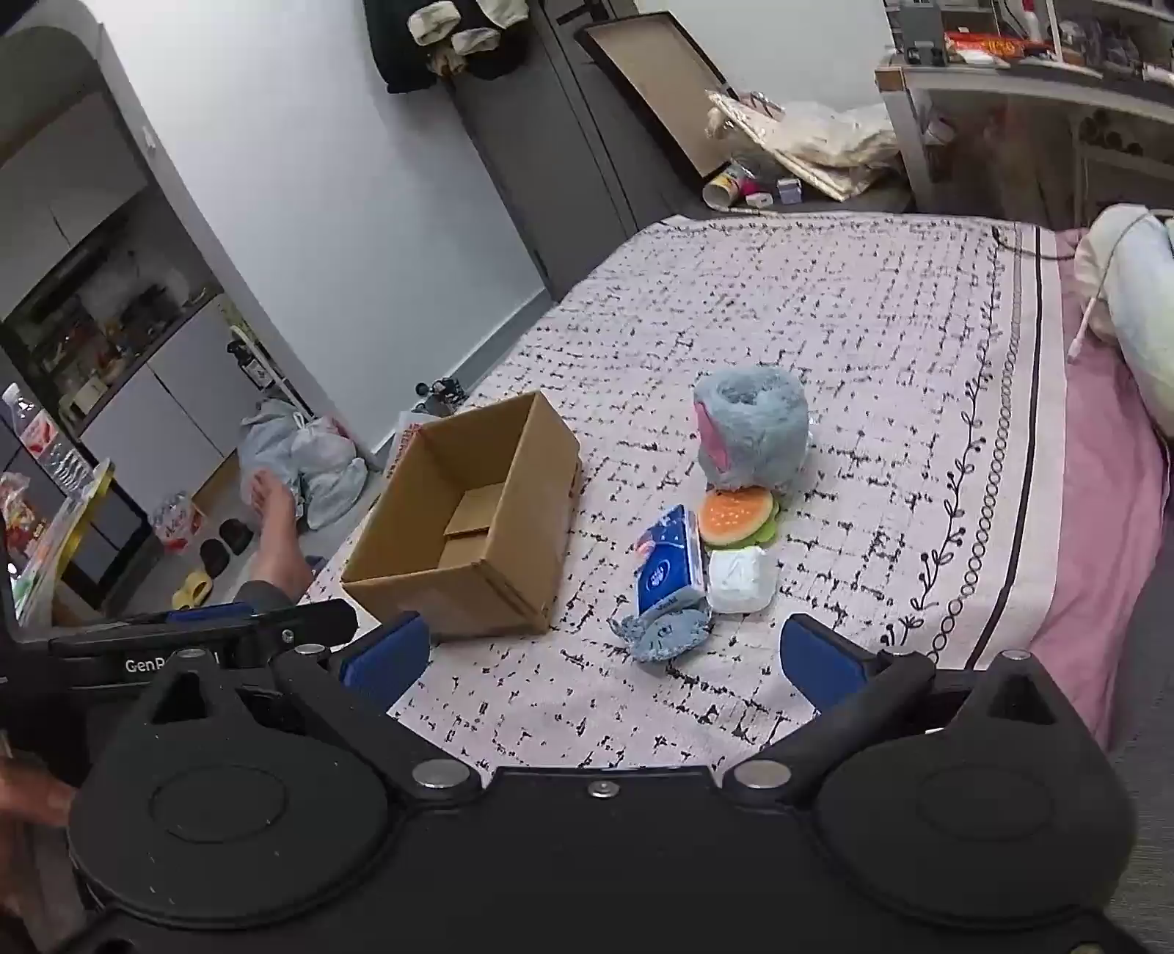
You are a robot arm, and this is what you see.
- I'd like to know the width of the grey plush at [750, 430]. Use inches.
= 3.0
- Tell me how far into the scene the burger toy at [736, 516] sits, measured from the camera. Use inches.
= 14.4
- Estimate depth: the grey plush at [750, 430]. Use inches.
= 13.5
